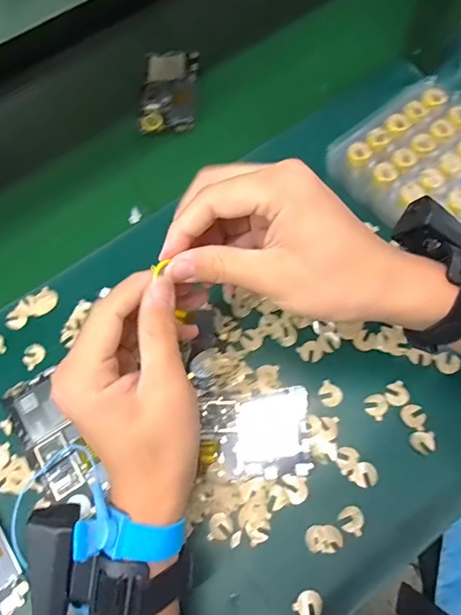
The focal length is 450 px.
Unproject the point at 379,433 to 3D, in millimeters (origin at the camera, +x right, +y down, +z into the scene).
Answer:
(116, 98, 348)

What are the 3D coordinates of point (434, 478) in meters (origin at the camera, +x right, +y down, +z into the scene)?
(0.151, 0.127, 0.334)

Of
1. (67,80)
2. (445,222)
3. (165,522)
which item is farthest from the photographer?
(67,80)

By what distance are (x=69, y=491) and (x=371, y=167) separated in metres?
0.37

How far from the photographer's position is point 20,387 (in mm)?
378

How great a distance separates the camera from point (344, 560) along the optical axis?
31.7 cm

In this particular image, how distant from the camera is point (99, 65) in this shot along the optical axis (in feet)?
3.23

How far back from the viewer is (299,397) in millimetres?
357

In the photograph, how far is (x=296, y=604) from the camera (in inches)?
12.18

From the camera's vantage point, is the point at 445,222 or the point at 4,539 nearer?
the point at 445,222

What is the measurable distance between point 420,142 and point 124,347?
32.4 cm

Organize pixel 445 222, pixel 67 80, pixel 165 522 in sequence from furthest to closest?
pixel 67 80 → pixel 445 222 → pixel 165 522

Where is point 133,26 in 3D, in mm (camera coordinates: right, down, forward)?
(-196, -570, 914)

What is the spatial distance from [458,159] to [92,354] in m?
0.36

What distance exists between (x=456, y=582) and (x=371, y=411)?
0.23 meters

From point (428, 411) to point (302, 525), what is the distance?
0.13 meters

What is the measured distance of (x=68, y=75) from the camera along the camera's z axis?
3.313ft

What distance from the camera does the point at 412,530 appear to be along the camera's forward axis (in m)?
0.32

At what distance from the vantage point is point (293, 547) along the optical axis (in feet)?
1.06

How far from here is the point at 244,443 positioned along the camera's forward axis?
1.145 ft

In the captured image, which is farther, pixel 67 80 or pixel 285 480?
pixel 67 80

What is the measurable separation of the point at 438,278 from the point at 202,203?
0.14 metres

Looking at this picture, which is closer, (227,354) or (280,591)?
(280,591)
